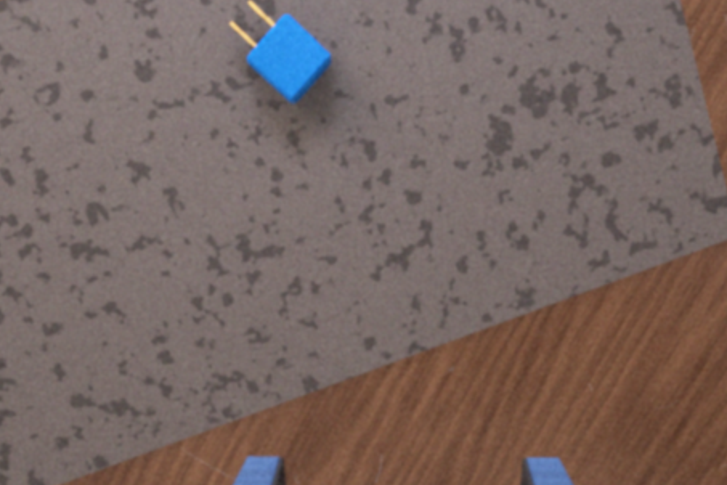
Q: Compute the distance from the fingertips to the plug. Report lengths in inches.
A: 8.1
Q: Determine the axial distance between the fingertips and pixel (697, 405). Report lengths in inches.
A: 7.0
Q: left/right distance from the fingertips to pixel (697, 405)
Report lengths in inches. Count right as positive.
A: 6.6
